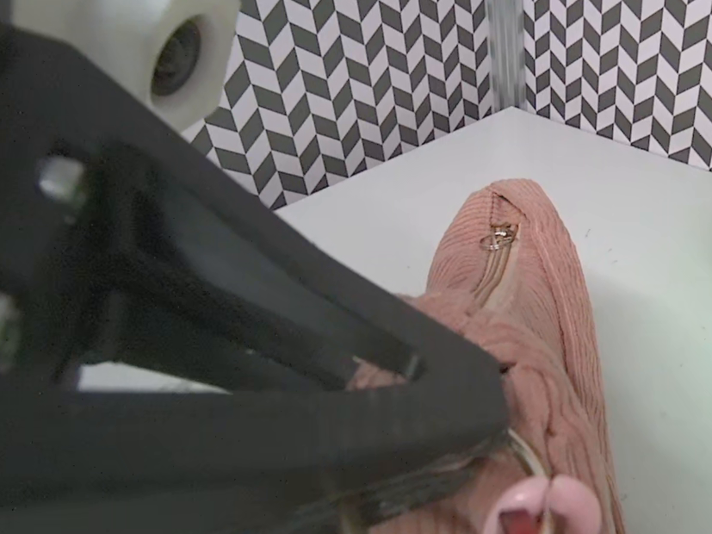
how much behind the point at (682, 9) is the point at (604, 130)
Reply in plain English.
5.0 inches behind.
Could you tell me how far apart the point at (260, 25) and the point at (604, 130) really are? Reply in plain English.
Roughly 14.6 inches in a straight line.
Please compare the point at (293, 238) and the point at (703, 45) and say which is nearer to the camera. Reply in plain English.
The point at (293, 238) is closer to the camera.
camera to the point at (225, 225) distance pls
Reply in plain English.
Estimated at 3.7 inches.
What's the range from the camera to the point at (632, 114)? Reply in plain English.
Looks like 22.6 inches.
